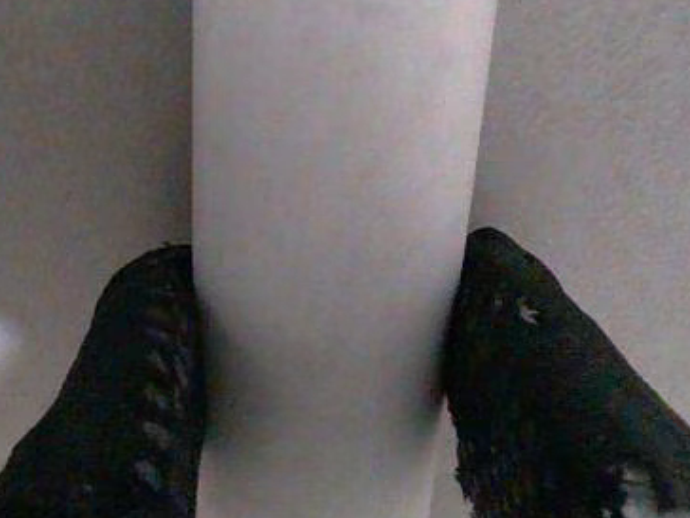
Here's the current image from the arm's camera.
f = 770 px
Question: how far away is point (491, 302) from the camera in this shot
Answer: 0.080m

Question: Tell which is farther away: the white tube seen at (347, 162) or point (683, 310).
Answer: Point (683, 310)

Question: Estimate depth: point (101, 205).
Answer: 0.101m

Question: Find the distance between point (46, 198) and the camera.
Answer: 0.101m

Question: Which is the more distant of point (620, 234) and point (332, 321)?
Answer: Point (620, 234)

Question: depth from camera for point (381, 276)
Answer: 0.077m

Question: How far does point (381, 276) sit from the white tube seen at (347, 162)?
Answer: 0.012m

